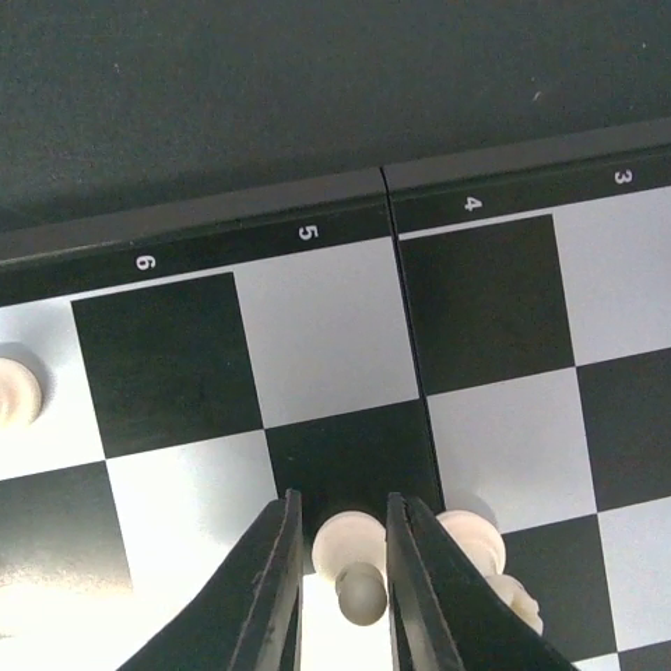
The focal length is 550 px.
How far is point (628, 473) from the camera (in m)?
0.113
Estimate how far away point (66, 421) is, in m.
0.105
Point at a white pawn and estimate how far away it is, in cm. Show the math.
Position in the image: (350, 544)
Opposite edges: (347, 512), (350, 621)
Apparent size = √((350 - 347)² + (621 - 512)²) = 109 px
Actual size ≈ 2.1 cm
Distance = focal length × actual size / apparent size = 550 × 2.1 / 109 = 10.6 cm
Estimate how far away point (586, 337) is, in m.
0.111
